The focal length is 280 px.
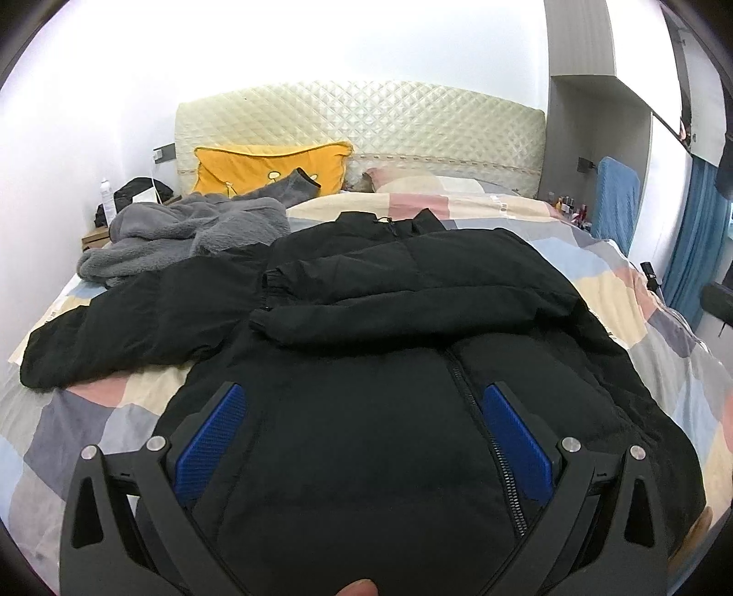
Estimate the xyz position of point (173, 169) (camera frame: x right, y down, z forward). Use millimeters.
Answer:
(-936, -652, 1047)

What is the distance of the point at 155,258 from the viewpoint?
18.54 inches

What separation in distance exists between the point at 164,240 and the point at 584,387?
761 millimetres

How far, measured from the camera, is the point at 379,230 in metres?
0.488

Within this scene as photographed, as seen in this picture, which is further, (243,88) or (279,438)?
(243,88)

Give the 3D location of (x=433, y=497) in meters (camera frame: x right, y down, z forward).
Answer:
(0.041, 0.115, 0.134)

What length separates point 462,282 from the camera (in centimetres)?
29.7

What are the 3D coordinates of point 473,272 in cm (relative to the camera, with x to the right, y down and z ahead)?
(12.6, -3.4, 30.4)

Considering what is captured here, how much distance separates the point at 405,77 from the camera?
90.9cm

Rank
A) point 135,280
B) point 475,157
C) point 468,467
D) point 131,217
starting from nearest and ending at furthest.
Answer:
point 468,467, point 135,280, point 131,217, point 475,157

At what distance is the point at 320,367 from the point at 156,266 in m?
0.453

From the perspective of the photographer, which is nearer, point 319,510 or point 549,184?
point 319,510

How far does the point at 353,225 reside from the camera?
19.54 inches

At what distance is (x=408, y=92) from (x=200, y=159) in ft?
2.839

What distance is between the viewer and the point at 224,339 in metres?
0.304

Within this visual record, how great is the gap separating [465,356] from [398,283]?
10.5 centimetres

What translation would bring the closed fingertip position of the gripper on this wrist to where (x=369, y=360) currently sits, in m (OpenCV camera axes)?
(0.005, 0.020, 0.133)

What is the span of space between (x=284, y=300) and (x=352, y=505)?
0.233m

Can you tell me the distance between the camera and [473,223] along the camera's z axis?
693mm

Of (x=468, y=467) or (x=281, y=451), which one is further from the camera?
(x=281, y=451)

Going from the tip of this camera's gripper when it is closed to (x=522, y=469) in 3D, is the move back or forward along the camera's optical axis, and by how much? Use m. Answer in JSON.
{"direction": "back", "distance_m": 0.060}

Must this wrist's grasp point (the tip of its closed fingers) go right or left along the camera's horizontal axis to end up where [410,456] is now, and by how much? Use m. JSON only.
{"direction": "right", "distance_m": 0.031}

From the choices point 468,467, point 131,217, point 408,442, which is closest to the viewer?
point 468,467

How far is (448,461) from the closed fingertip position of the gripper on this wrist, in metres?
0.089

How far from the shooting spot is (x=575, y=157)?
3.424ft

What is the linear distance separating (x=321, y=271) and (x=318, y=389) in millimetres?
141

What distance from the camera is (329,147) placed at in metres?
0.913
